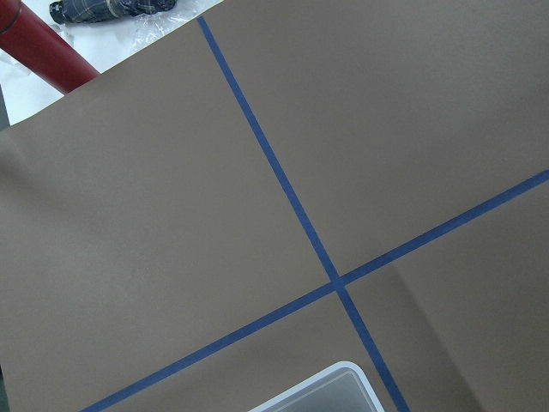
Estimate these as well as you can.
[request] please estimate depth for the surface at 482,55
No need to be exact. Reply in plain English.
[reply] The camera sees the surface at 482,55 at a depth of 0.43 metres.
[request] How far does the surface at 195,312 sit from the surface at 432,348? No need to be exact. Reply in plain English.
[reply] A straight line from the surface at 432,348 to the surface at 195,312 would be 0.24 metres long.
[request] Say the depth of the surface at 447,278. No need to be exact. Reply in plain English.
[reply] The surface at 447,278 has a depth from the camera of 0.38 metres.
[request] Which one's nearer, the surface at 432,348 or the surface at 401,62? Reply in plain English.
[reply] Looking at the surface at 432,348 and the surface at 401,62, the camera sits closer to the surface at 432,348.
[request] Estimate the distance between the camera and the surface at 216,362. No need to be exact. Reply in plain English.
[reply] From where the picture was taken, the surface at 216,362 is about 0.41 metres away.
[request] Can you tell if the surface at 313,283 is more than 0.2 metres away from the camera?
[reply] Yes
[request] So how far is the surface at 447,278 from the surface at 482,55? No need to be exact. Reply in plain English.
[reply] Taking depth into account, the surface at 447,278 and the surface at 482,55 are 0.25 metres apart.
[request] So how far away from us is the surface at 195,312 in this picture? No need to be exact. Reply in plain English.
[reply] In this image, the depth of the surface at 195,312 is roughly 0.43 metres.
